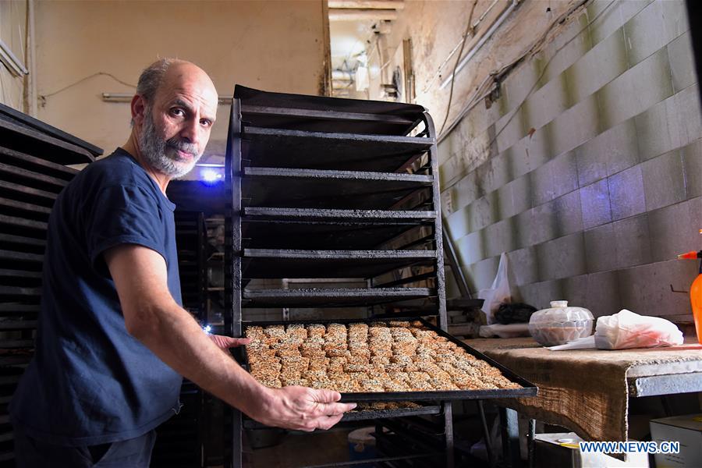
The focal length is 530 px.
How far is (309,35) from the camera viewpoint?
6.48 meters

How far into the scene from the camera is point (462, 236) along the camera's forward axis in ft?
18.0

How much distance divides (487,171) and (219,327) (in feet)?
9.53

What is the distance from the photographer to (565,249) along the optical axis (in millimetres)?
3672

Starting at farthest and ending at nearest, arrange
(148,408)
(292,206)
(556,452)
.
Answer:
(292,206) > (556,452) > (148,408)

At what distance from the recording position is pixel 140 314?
118 centimetres

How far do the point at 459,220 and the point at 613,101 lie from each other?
250 cm

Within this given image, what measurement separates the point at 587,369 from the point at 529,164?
2814 mm

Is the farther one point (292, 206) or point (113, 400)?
point (292, 206)

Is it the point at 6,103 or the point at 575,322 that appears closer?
the point at 575,322

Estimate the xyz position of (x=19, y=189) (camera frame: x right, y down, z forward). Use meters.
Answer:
(-1.47, -0.20, 2.33)

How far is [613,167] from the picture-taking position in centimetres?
318

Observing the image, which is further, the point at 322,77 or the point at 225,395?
the point at 322,77

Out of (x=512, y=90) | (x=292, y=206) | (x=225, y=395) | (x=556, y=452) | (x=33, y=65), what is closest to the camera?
(x=225, y=395)

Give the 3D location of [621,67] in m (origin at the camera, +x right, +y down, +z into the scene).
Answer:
(1.60, -0.99, 3.12)

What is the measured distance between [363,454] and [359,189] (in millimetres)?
1920

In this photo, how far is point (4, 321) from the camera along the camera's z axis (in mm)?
2303

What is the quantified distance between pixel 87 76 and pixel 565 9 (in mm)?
5028

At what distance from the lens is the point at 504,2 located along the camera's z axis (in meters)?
4.53

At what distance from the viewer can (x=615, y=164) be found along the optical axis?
3162 mm

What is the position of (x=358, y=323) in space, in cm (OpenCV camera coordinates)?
(3, 37, 217)

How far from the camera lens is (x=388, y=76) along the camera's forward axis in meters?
8.35

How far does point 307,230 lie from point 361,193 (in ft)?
1.03
